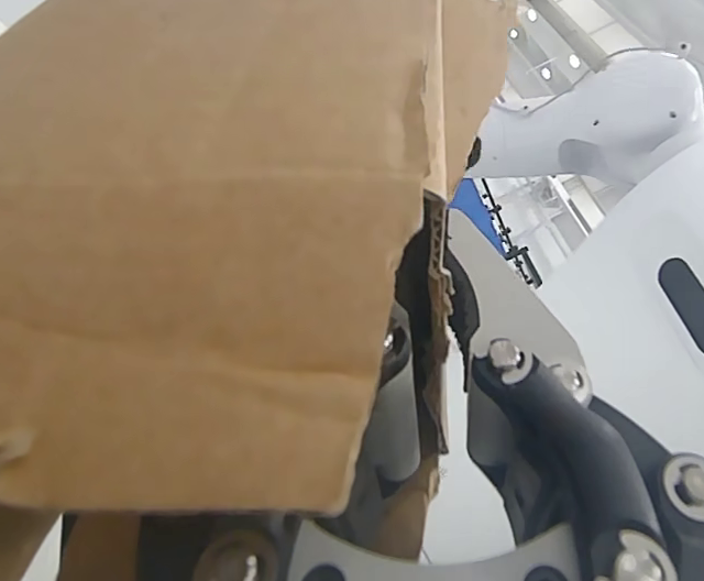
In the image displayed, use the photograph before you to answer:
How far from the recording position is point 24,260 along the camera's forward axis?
0.240 ft

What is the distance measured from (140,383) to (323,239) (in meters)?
0.027

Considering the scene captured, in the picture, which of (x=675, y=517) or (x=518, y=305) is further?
(x=518, y=305)

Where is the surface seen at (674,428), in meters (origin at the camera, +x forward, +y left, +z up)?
(0.301, -0.194, -0.086)

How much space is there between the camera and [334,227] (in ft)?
0.233

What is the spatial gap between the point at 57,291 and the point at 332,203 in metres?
0.035

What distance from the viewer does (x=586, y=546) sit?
2.48 inches

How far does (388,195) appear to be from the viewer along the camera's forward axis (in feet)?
0.236

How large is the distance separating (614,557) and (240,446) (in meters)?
0.045

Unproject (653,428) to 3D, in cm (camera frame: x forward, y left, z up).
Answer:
(31.1, -18.6, -8.7)

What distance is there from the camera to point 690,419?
0.964ft

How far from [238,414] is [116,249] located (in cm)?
2.8

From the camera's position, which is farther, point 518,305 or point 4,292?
point 518,305

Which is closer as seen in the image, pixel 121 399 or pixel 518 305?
pixel 121 399

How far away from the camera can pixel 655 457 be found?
0.076 m

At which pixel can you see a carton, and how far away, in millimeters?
[99,205], 76 millimeters

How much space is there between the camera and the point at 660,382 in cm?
31.2

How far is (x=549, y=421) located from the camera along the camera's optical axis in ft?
0.263
